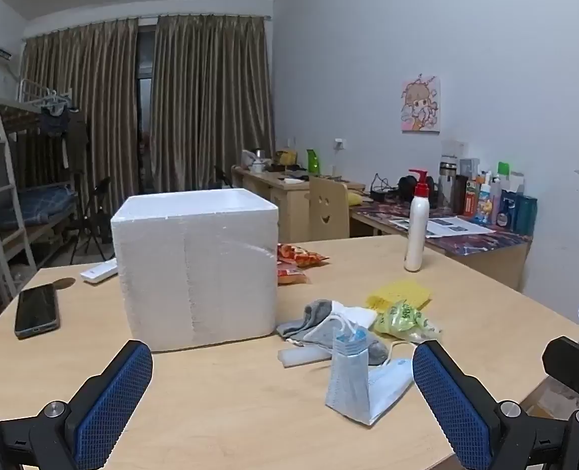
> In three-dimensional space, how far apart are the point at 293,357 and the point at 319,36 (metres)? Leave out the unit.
2.78
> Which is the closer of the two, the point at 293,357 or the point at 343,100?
point at 293,357
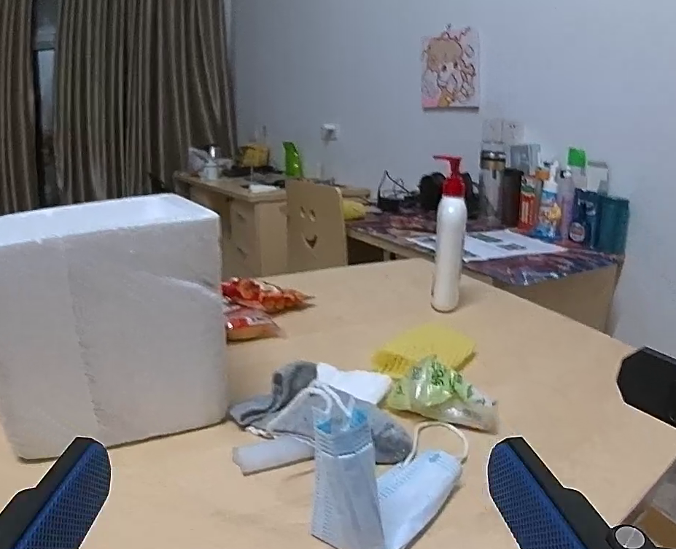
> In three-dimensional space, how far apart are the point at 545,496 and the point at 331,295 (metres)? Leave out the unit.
0.55
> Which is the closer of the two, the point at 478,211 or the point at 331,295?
point at 331,295
